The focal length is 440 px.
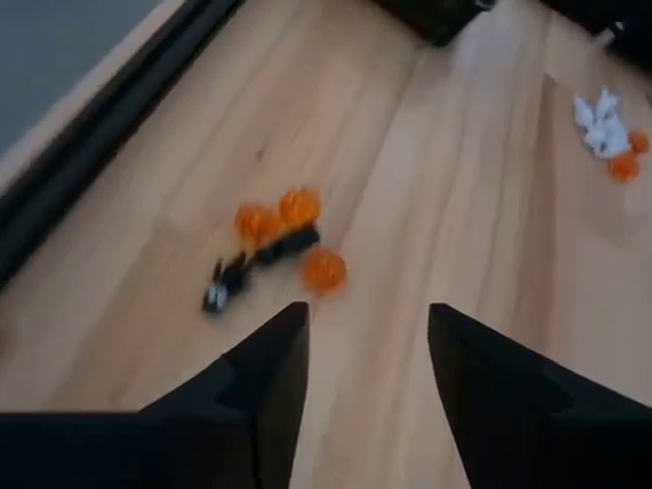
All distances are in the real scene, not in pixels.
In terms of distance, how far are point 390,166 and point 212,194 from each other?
119 mm

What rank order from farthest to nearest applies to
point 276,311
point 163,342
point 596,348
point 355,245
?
point 596,348
point 355,245
point 276,311
point 163,342

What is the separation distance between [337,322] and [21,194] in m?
0.160

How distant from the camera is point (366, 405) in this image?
21.9 centimetres

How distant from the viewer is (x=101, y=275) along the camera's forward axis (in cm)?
20.6

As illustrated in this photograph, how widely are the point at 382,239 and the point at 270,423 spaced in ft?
0.674

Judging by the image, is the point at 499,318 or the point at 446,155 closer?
the point at 499,318

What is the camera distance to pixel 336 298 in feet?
0.783

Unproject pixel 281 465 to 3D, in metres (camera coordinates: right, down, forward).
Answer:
(-0.008, 0.038, 0.076)

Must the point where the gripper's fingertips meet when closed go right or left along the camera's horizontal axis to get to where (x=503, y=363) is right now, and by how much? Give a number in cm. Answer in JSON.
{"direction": "right", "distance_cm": 1.7}

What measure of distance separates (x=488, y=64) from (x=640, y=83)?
203 millimetres

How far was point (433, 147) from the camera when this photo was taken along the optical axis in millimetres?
313

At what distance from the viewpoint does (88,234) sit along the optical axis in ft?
0.697

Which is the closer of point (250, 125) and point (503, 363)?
point (503, 363)

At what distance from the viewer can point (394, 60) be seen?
340mm

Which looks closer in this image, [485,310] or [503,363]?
[503,363]

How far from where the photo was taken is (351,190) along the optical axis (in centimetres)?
27.3

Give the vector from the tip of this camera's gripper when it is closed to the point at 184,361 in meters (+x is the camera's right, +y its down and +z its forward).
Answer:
(-0.078, 0.034, 0.092)

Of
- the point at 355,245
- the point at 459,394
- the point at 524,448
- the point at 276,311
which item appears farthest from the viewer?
the point at 355,245

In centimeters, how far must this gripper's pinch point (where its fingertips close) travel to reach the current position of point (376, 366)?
12.9

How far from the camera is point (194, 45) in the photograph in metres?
0.276

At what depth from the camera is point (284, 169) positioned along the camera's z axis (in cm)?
26.4

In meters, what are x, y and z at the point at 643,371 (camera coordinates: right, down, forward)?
(0.213, 0.085, 0.285)

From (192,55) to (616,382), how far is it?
339mm

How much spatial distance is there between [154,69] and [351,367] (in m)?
0.195

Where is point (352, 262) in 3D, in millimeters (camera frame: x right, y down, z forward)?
(15, 11, 252)

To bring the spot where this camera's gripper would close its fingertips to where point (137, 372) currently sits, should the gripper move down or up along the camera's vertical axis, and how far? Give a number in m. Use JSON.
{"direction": "down", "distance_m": 0.036}
